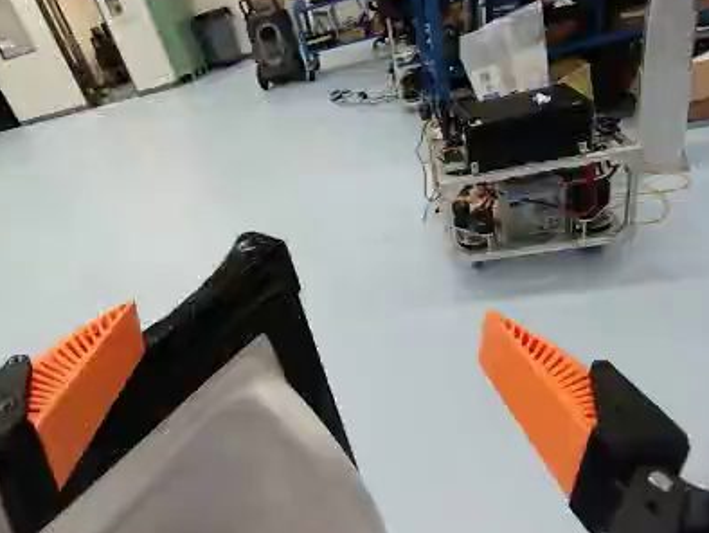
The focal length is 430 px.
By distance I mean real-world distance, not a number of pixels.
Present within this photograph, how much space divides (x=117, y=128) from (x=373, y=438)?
4896 mm

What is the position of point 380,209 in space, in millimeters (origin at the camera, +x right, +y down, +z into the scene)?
(111, -250, 1903)

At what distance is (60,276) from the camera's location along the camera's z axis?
6.607ft

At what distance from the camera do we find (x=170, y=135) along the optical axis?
377.5 cm

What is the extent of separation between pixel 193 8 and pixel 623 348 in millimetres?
7221

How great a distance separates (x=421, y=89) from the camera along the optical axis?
2.694m

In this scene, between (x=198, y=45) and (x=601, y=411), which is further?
(x=198, y=45)

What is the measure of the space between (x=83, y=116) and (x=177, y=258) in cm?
562.9

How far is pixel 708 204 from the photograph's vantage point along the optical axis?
1480 mm

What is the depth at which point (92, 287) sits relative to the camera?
1.865 m

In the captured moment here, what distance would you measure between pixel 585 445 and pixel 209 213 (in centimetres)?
231.2

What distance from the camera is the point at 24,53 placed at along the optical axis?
573.4 centimetres

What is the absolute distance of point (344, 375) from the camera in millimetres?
1200

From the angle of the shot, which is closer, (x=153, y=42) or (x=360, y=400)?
(x=360, y=400)

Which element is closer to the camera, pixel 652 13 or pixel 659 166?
pixel 652 13

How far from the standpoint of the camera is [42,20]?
17.992ft

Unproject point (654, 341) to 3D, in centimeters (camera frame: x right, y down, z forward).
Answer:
(70.7, 17.3, 110.6)
